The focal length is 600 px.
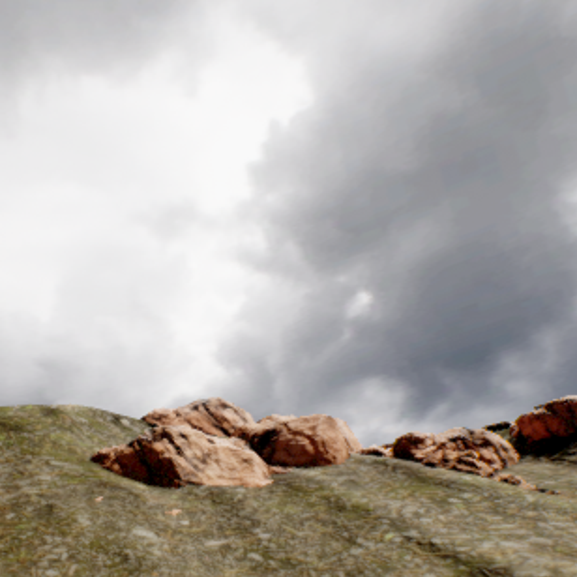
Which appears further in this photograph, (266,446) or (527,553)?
(266,446)

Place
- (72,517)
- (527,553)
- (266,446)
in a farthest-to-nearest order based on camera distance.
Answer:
(266,446)
(72,517)
(527,553)

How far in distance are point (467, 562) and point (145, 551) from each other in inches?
752

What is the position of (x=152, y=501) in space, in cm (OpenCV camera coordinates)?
(-1114, 1762, 4600)

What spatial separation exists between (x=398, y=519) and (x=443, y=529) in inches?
130

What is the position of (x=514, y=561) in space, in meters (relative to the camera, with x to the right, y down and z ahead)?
(12.21, 15.21, 33.26)

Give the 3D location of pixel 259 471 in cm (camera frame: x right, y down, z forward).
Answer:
(-278, 1729, 5419)

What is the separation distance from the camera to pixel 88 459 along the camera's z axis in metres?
56.8

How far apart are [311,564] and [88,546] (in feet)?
47.2

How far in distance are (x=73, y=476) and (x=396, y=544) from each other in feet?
95.8

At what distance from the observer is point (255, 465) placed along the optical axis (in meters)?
55.1

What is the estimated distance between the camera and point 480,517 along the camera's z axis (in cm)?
4183

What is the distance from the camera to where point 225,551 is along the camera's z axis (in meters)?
37.5

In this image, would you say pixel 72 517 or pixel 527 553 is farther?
pixel 72 517

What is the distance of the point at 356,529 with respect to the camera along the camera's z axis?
3982 cm

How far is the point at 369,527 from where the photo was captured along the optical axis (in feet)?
132

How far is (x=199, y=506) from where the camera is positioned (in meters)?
45.5

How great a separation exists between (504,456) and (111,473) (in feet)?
129

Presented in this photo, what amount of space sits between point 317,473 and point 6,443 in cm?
3256

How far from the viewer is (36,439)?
60.1 m

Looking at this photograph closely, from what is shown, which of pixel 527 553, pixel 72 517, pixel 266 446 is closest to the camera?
pixel 527 553

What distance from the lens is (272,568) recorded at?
34927 millimetres
